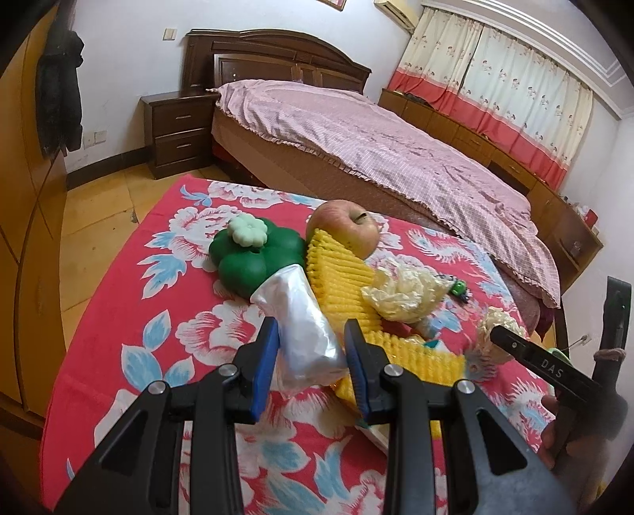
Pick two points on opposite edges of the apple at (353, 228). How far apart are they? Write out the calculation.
True size ≈ 7.0 cm
Endpoints: (311, 215), (379, 237)
Apparent size = √((379 - 311)² + (237 - 215)²) = 71 px
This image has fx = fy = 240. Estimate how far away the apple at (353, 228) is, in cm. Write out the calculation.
Depth = focal length × true size / apparent size = 240 × 7.0 / 71 = 23.7 cm
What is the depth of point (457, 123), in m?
2.194
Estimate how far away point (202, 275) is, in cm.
21.1
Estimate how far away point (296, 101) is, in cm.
122.4
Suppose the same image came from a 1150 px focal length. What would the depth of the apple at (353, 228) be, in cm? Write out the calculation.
Depth = focal length × true size / apparent size = 1150 × 7.0 / 71 = 113.4 cm
